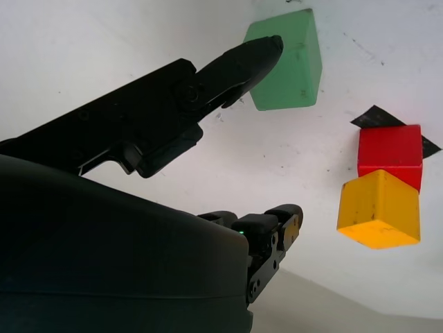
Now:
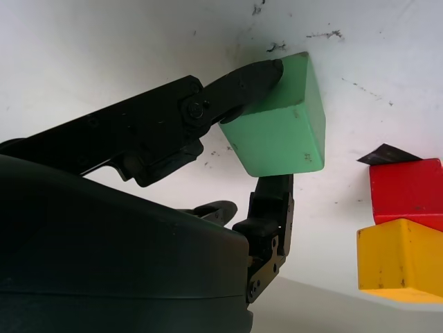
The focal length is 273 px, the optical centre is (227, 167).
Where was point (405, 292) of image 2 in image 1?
[374, 227]
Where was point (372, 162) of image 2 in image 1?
[363, 125]
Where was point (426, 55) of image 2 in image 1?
[412, 17]
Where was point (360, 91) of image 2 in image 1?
[358, 48]
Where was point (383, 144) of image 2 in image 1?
[374, 106]
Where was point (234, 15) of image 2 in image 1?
out of view
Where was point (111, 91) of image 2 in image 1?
[148, 32]
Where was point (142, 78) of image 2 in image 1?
[178, 21]
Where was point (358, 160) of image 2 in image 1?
[351, 122]
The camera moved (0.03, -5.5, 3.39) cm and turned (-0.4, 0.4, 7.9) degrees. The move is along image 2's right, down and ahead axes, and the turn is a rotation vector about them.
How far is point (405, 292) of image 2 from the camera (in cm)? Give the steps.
In image 1: (374, 227)
Lens distortion: small
With the camera's turn undone = (374, 227) rotated by (0.4, -0.4, -7.9) degrees = (378, 204)
Parallax in y = 204 - 292 = -88 px
Pixels from centre = 204 - 167 = 37 px
Depth = (focal length · move down - pixels from centre · move ahead) / parallax = (273 · (-5.5) - 37 · 3.39) / (-88) = (-1501.5 - 125.43) / (-88) = -1626.93 / (-88) = 18.5 cm
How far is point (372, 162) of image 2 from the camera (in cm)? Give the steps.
In image 1: (363, 125)
Lens distortion: small
With the camera's turn undone = (363, 125) rotated by (0.4, -0.4, -7.9) degrees = (354, 105)
Parallax in y = 105 - 162 = -57 px
Pixels from centre = 105 - 167 = -62 px
Depth = (focal length · move down - pixels from centre · move ahead) / parallax = (273 · (-5.5) - (-62) · 3.39) / (-57) = (-1501.5 - (-210.18)) / (-57) = -1291.32 / (-57) = 22.7 cm
